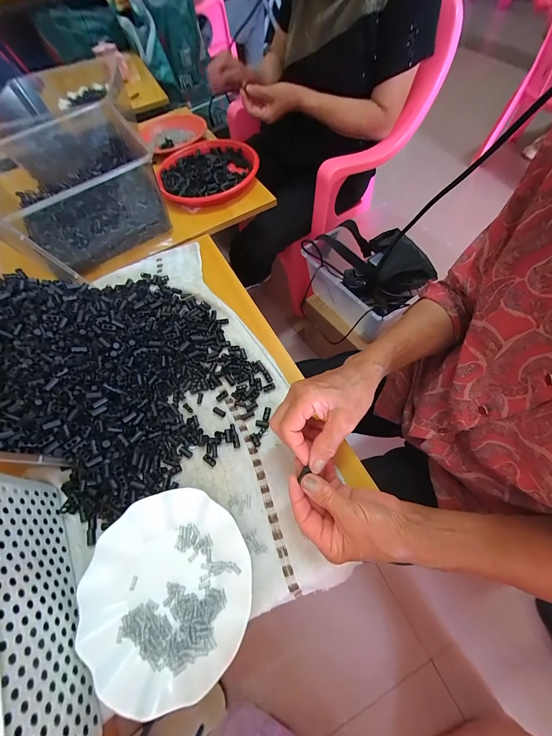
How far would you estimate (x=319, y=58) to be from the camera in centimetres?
64.8

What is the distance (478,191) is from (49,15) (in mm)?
2078

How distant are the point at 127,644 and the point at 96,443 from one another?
21.2 centimetres

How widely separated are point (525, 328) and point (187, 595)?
0.439 meters

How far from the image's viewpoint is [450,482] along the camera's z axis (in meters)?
0.378

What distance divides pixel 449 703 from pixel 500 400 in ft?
2.384

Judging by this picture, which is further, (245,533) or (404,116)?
(404,116)

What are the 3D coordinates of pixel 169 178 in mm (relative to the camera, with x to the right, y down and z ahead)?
(-253, -448, 652)

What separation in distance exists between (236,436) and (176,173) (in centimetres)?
64.5

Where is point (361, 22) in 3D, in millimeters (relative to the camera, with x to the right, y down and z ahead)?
(177, -718, 573)

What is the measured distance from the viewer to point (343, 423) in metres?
0.275

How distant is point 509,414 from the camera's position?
0.287 metres

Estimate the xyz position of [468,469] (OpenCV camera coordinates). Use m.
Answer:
(0.236, 0.125, 0.338)

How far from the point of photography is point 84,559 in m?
0.330

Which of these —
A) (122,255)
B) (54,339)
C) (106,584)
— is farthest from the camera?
(122,255)

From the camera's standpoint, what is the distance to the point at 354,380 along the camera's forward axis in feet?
0.939

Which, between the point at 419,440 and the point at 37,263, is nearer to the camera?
the point at 419,440

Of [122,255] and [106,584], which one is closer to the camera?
[106,584]

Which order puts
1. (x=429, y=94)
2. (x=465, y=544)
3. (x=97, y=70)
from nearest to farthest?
1. (x=465, y=544)
2. (x=429, y=94)
3. (x=97, y=70)

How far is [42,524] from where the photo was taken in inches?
12.39

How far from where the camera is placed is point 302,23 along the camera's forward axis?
637 millimetres

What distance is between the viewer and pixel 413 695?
1.912ft

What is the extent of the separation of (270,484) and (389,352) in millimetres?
216
